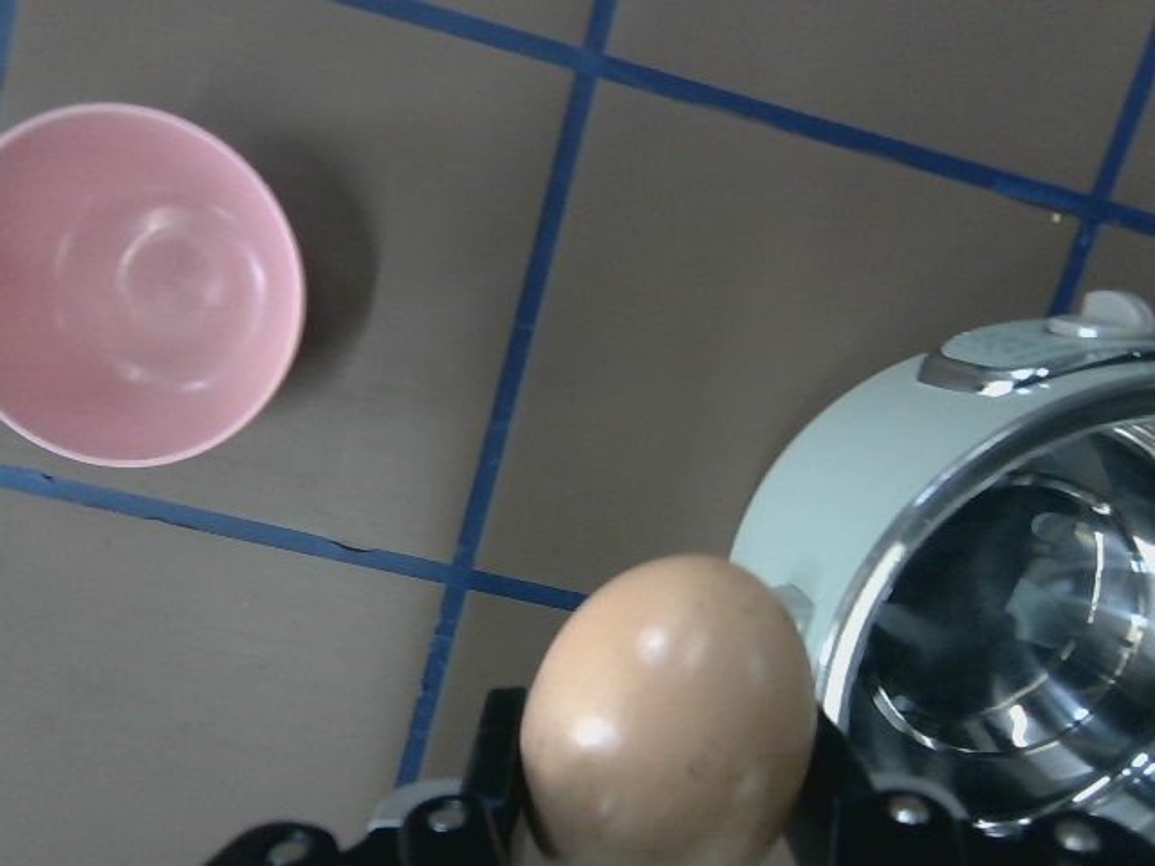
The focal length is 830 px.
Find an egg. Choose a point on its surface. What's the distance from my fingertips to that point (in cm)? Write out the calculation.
Where the fingertips would meet: at (646, 735), depth ≈ 16.0 cm
Egg: at (668, 722), depth ≈ 11.7 cm
Forward = object depth − fingertip depth = 11.7 − 16.0 = -4.3 cm
Right of the fingertips ≈ 0.0 cm
Down from the fingertips ≈ -1.8 cm
Straight-line distance = √(forward² + right² + down²) = √((-4.3)² + 0.0² + (-1.8)²) = 4.7 cm
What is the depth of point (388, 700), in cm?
40.1
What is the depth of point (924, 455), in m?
0.276
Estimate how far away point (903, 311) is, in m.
0.386
